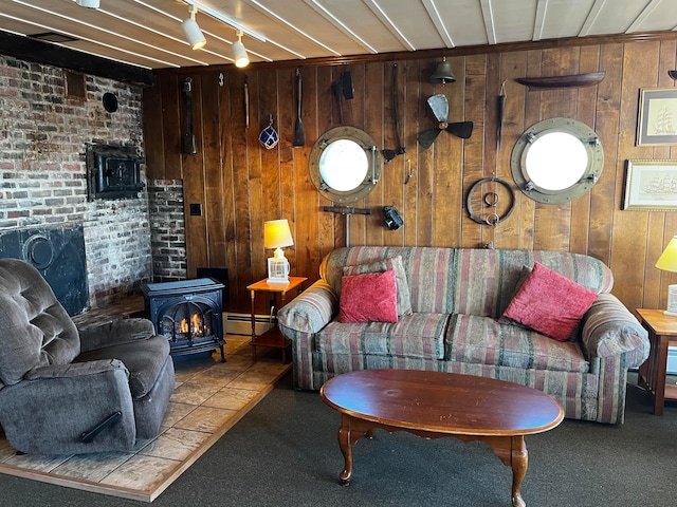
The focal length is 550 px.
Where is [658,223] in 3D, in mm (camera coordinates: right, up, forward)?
(2163, 204, 3709)

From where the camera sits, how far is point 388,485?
2.51m

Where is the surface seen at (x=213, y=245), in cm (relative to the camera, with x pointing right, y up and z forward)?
(-108, 7, 473)

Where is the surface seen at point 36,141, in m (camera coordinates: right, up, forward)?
(-2.06, 0.77, 3.74)

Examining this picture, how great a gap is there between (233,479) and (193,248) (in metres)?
2.60

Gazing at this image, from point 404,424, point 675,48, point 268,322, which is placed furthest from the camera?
point 268,322

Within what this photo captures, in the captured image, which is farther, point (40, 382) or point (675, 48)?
point (675, 48)

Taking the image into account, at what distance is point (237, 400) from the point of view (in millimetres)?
3391

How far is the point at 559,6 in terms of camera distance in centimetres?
295

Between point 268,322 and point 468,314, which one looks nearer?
point 468,314

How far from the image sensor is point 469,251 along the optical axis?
393 centimetres

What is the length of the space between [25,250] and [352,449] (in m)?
2.50

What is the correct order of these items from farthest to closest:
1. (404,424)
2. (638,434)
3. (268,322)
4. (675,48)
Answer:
(268,322), (675,48), (638,434), (404,424)

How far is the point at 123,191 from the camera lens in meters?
4.53

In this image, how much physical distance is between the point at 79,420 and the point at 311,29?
8.27ft

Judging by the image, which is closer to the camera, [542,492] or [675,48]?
[542,492]

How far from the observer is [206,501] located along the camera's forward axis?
2.41 metres

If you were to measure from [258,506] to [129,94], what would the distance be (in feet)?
11.8

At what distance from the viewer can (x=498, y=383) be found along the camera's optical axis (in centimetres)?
269

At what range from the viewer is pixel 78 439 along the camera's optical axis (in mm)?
2672

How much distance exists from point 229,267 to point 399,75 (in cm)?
211

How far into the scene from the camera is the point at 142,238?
4820 millimetres

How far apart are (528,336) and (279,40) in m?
2.46
